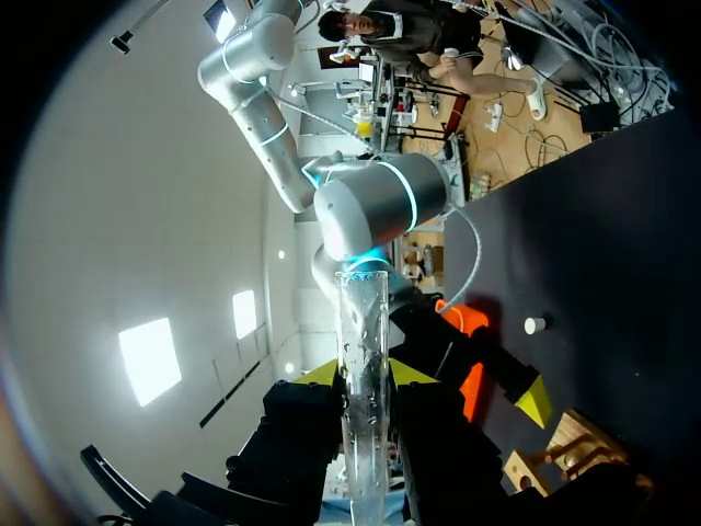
Please tell me the depth of the point at (239, 350) as seen from the camera. Report lengths in feet. No need to be exact.
Answer:
Roughly 9 feet.
Which one is less deep in the scene, the point at (535, 296) or the point at (177, 296)?
Answer:
The point at (535, 296).
Guess how far the point at (272, 190) is from the lens. Report lengths in feet. No need to be exact.
Answer:
Roughly 12 feet.
Say the depth of the point at (264, 193). Report lengths in feet. No need to be exact.
Answer:
Roughly 12 feet.
I'd like to know which is nearer the camera: the point at (390, 182) or the point at (538, 396).
Answer:
The point at (538, 396).
Tell me how far it is between the point at (239, 350) and the point at (390, 182). Report lengths in feet. No need to be exact.
Answer:
Roughly 10 feet.
